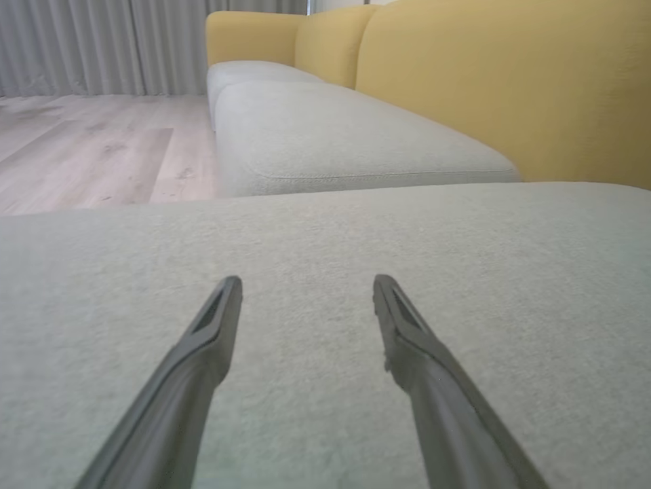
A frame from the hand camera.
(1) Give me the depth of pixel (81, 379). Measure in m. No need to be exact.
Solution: 0.14 meters or so.
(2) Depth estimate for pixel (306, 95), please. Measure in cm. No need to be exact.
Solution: It's about 99 centimeters away.
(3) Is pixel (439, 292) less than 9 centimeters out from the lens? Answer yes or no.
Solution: No
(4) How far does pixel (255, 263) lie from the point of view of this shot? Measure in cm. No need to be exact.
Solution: Somewhere near 22 centimeters.
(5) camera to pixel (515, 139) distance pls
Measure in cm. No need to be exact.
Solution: About 72 centimeters from the camera.
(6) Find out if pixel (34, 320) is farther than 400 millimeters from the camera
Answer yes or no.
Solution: No
